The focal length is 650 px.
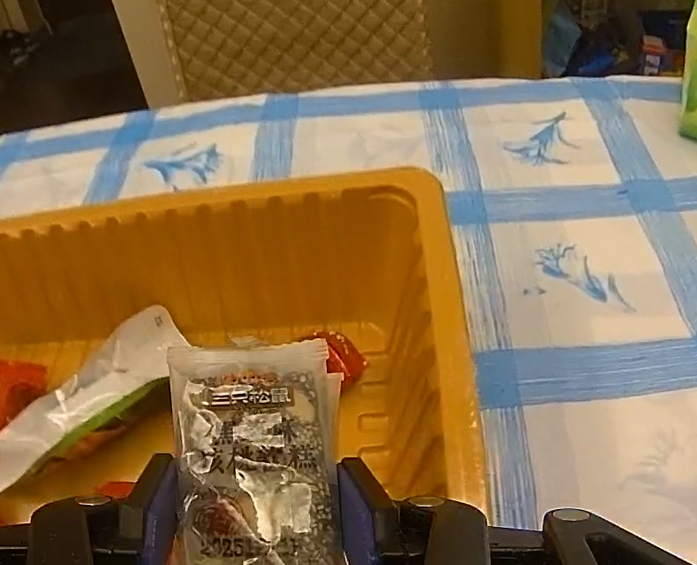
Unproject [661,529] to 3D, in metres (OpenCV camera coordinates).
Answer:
(0.121, 0.090, 0.219)

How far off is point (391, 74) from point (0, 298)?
869mm

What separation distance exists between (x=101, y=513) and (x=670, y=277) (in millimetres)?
298

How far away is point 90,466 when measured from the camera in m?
0.26

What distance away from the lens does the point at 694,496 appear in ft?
0.74

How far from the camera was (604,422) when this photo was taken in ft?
0.84

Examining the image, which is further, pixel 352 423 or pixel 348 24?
pixel 348 24

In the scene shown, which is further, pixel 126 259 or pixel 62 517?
pixel 126 259

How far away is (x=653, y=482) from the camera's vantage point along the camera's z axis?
23.3 centimetres

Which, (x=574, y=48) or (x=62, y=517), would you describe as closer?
(x=62, y=517)

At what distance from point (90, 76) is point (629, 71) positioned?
2.12 meters

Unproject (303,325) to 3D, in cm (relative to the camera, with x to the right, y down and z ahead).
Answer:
(-2.1, 2.0, 30.7)

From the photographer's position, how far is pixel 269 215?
281 millimetres

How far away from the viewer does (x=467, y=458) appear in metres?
0.18

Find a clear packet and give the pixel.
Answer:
[255, 463]

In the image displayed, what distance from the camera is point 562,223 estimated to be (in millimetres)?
344

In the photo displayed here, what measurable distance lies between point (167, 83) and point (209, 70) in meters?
0.34

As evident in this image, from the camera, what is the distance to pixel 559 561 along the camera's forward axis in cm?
7.9
